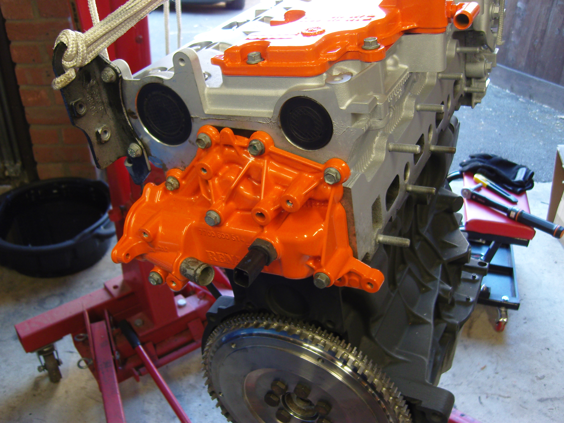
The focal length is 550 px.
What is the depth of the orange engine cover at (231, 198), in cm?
44.7
